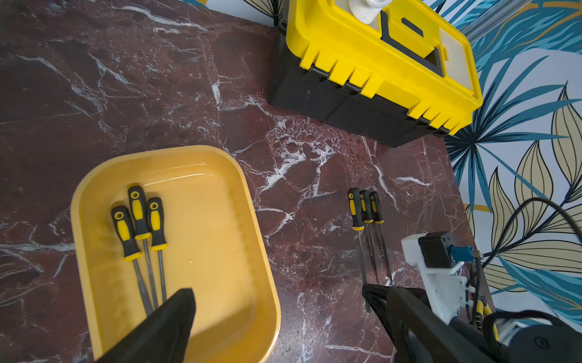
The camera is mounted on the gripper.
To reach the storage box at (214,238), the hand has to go left.
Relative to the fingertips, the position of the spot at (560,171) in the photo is higher.
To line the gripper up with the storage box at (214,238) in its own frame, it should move 10.7 centimeters left and 10.8 centimeters down.
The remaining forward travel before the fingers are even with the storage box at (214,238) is 15.8 centimeters.
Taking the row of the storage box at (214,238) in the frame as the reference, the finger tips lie below it.
